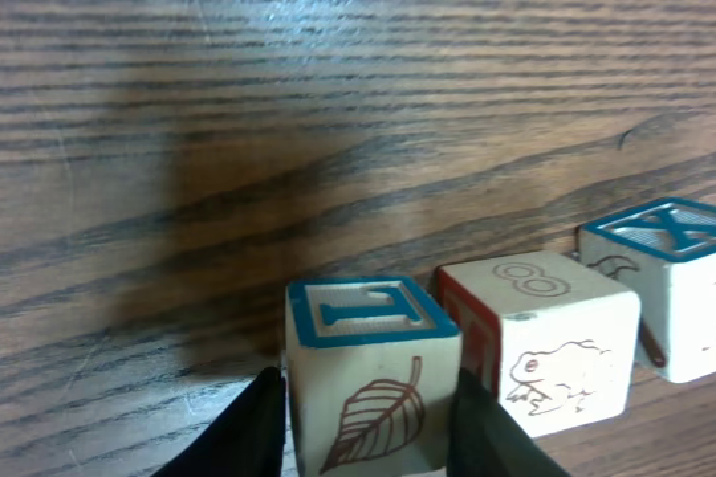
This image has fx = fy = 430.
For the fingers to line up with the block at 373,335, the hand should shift 0.3cm right.
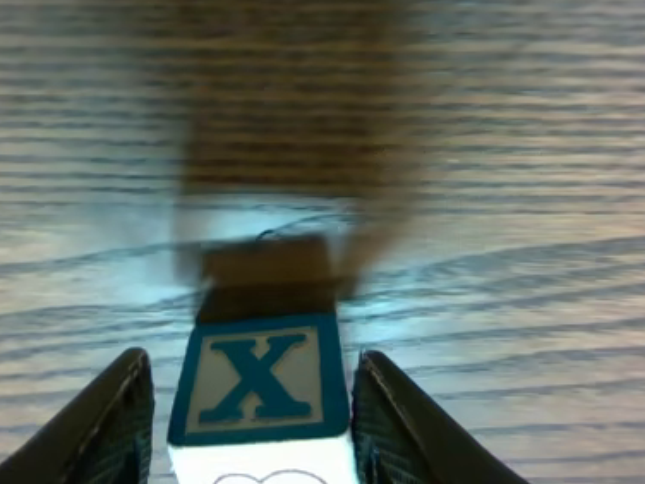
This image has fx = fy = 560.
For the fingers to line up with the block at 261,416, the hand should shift 0.2cm right.
